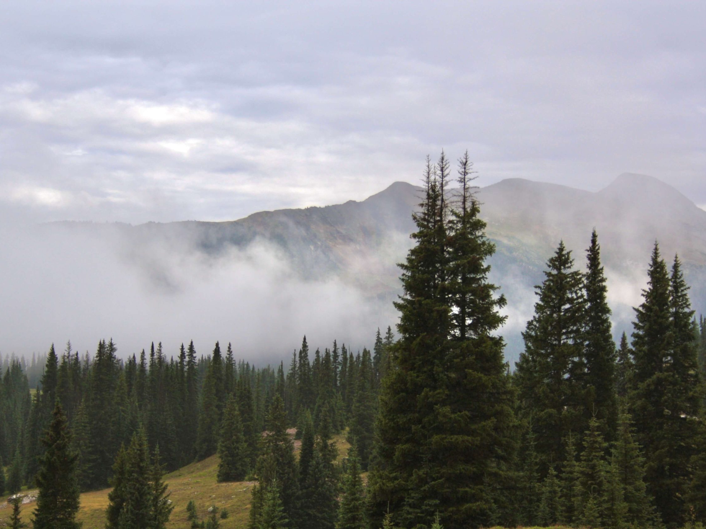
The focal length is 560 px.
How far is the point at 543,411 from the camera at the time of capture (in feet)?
120

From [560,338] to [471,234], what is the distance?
15807 millimetres

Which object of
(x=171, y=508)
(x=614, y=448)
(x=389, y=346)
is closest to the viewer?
(x=389, y=346)

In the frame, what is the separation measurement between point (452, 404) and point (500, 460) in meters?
3.57

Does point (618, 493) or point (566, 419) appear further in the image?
point (566, 419)

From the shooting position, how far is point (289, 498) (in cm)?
6808

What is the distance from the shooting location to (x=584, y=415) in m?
36.5

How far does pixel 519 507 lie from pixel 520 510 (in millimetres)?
394

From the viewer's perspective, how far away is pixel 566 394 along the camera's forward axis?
120 ft

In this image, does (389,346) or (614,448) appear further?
(614,448)

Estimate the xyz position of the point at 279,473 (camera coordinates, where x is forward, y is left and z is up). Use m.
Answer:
(67.89, 8.93, -25.41)

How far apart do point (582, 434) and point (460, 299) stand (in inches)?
725

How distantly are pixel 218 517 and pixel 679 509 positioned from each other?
56222mm

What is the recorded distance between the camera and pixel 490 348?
23.7m

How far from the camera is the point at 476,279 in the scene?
2502 cm

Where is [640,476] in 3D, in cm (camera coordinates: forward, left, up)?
(3180, -1638, -1206)

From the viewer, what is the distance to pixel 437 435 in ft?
75.3

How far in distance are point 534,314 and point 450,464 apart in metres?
23.9

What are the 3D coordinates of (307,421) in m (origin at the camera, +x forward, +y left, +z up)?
(75.70, 6.18, -21.33)

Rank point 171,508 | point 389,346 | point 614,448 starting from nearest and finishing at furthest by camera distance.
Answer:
point 389,346, point 614,448, point 171,508

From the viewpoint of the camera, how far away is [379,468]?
26.4m

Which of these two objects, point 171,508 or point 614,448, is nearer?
point 614,448

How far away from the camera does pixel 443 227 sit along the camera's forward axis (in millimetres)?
25305
